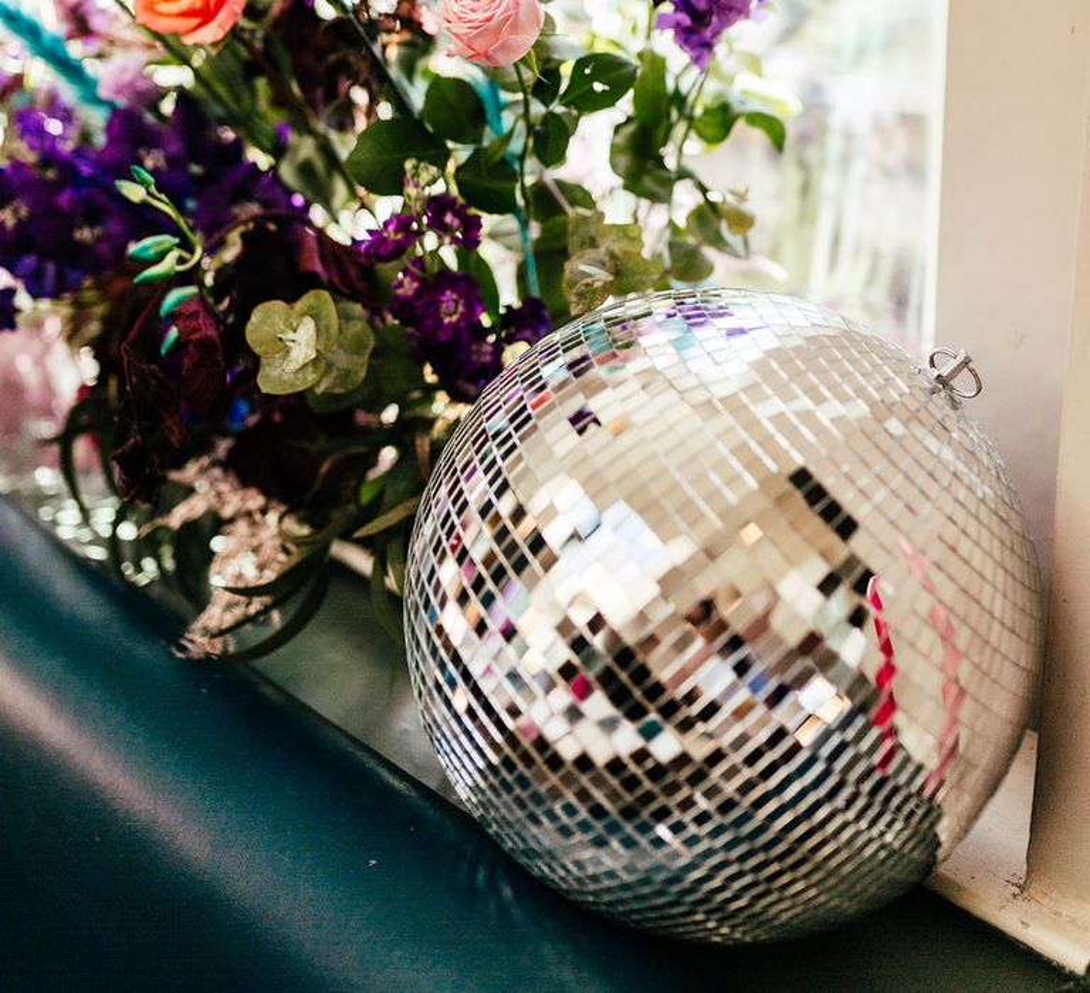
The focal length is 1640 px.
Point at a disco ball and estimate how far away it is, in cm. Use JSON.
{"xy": [724, 613], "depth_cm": 65.5}
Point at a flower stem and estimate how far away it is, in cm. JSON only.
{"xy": [524, 187], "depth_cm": 87.8}
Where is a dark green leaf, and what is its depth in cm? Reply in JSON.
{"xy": [393, 153], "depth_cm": 88.4}
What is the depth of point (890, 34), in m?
1.19
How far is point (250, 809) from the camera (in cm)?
79.8
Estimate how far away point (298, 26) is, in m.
0.97
